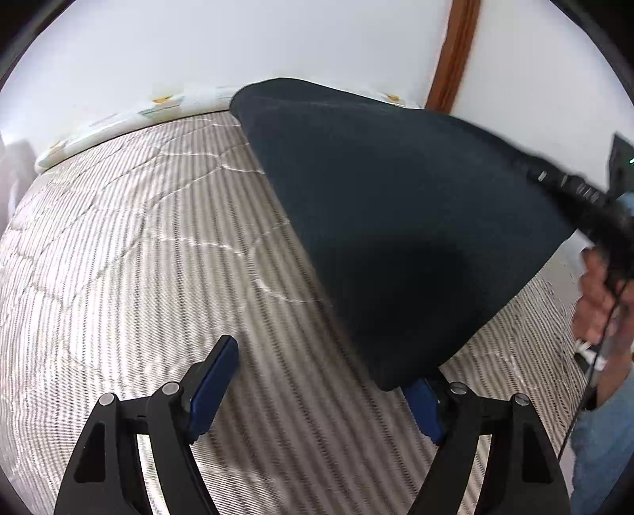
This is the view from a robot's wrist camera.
What distance separates the bed at (131, 254) from the camera? (in centimetres) Tell me briefly. Write N/A for anything that's not in the picture.
Answer: Roughly 14.2 centimetres.
Tell me the distance from the viewpoint to the spot at (236, 141). (in centimetres) Tell me briefly.
Answer: 25.2 centimetres from the camera.
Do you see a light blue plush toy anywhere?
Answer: no
How far does the camera sit from the spot at (348, 376)? (in centimetres) Tell me briefly.
Answer: Roughly 11.7 centimetres from the viewpoint.
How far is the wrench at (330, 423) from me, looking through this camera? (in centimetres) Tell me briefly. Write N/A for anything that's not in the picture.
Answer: N/A
